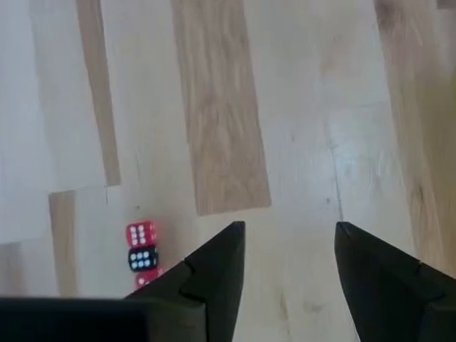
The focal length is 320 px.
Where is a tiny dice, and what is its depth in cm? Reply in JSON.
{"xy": [139, 230], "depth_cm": 18.4}
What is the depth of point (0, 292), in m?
0.190
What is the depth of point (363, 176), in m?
0.208
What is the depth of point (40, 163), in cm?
19.7
